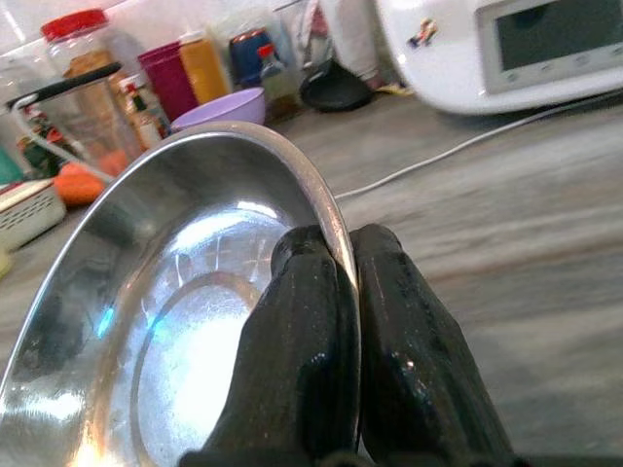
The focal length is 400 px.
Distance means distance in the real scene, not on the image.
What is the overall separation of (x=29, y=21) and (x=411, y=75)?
0.711 m

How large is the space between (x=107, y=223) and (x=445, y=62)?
29.2cm

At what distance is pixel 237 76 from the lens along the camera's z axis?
59.8 cm

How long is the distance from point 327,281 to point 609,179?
0.732 feet

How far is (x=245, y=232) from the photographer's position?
0.509ft

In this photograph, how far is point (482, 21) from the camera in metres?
0.320

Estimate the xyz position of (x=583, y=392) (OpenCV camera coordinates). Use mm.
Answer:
(87, 52, 126)

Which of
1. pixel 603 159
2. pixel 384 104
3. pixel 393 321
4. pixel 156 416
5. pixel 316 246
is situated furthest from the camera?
pixel 384 104

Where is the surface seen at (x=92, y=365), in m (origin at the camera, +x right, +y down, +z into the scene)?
(-0.094, 0.058, 0.170)

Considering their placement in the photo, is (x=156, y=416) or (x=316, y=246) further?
(x=156, y=416)

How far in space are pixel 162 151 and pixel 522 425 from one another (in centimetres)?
15.3

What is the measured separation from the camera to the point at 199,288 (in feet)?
0.523

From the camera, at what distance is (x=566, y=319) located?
5.94 inches

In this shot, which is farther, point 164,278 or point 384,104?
point 384,104

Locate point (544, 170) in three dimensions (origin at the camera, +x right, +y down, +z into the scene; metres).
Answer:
(0.147, -0.037, 0.247)

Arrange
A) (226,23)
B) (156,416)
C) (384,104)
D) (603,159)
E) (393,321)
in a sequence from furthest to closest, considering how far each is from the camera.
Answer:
(226,23) → (384,104) → (603,159) → (156,416) → (393,321)

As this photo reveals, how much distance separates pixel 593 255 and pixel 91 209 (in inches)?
8.58

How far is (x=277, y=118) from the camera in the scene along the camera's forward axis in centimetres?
59.0

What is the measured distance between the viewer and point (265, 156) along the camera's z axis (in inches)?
4.63

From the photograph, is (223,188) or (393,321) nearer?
(393,321)

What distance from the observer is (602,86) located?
0.282m

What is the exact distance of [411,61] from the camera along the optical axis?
1.131ft
